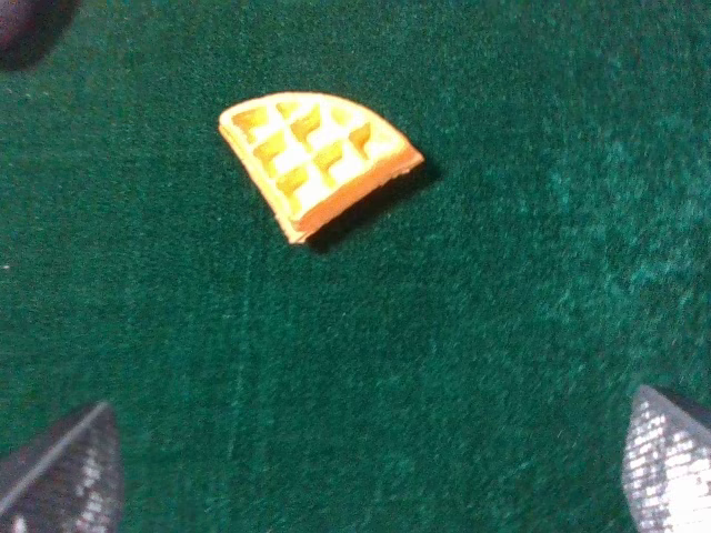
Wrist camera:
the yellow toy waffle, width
About 73 millimeters
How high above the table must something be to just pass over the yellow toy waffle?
About 36 millimeters
